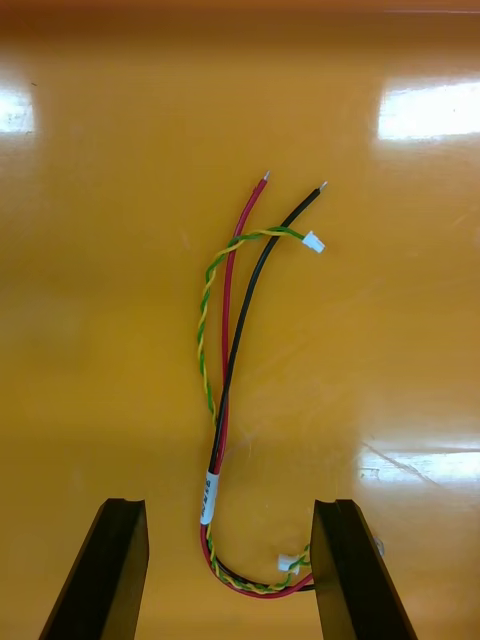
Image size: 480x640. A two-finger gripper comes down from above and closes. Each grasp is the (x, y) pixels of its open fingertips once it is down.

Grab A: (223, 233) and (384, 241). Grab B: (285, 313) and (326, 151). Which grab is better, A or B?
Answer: B

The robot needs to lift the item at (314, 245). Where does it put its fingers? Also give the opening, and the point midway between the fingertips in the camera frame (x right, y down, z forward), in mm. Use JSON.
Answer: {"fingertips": [[276, 286], [326, 190]], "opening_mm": 30, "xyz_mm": [20, -23, 115]}

